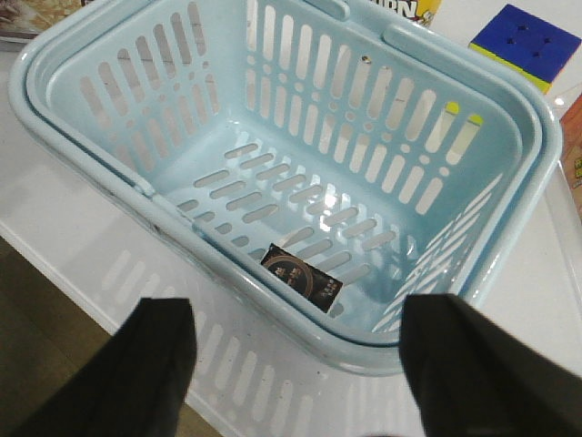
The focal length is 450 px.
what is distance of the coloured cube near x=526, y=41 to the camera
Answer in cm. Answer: 46.2
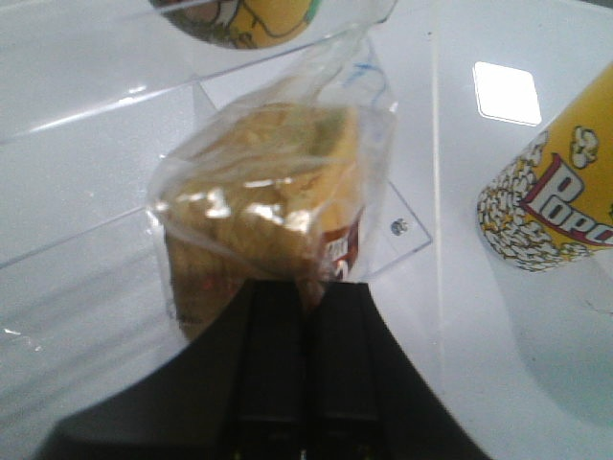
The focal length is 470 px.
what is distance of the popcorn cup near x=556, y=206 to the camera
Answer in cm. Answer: 31.4
